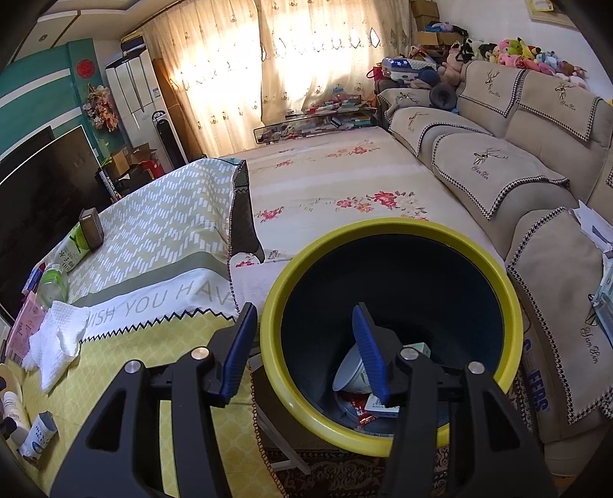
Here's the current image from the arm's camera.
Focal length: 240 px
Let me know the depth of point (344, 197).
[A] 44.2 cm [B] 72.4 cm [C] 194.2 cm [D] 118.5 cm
D
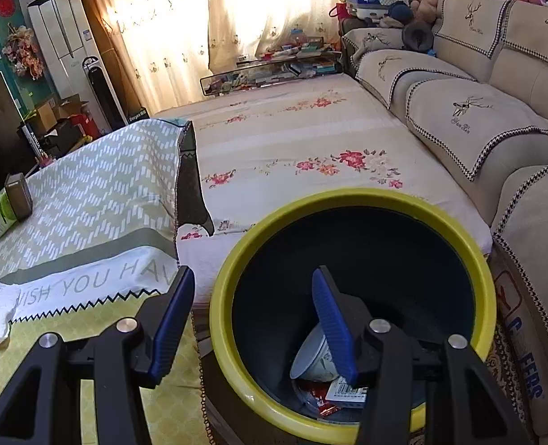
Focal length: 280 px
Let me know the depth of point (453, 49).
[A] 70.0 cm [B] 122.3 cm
B
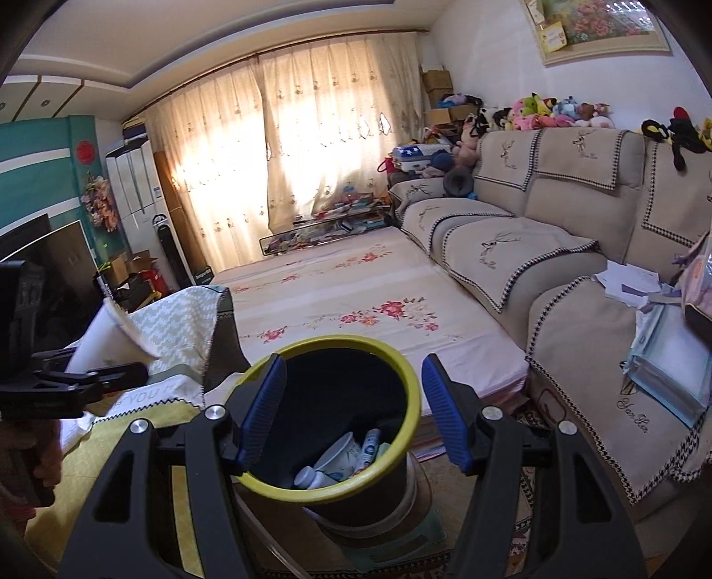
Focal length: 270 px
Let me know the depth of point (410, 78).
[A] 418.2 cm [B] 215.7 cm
B
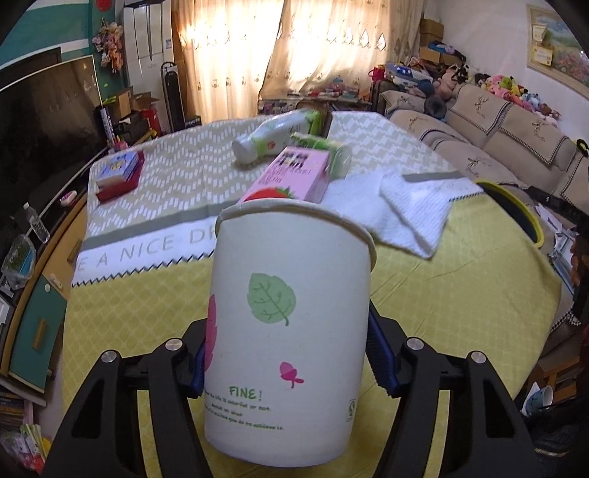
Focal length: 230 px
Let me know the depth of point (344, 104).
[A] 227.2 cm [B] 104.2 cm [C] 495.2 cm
A
